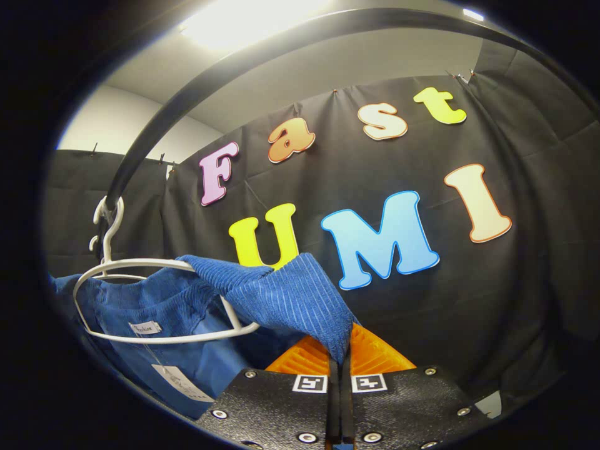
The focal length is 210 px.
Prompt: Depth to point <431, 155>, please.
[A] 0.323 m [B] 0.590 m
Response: B

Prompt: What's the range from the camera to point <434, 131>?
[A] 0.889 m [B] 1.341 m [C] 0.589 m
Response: C

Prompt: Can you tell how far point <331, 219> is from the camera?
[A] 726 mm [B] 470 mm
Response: A

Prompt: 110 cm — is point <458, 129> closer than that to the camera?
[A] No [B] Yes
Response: B

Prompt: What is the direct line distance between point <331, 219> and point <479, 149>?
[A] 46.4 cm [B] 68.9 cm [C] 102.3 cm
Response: B

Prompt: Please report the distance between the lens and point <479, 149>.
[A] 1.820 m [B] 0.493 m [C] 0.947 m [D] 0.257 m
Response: B

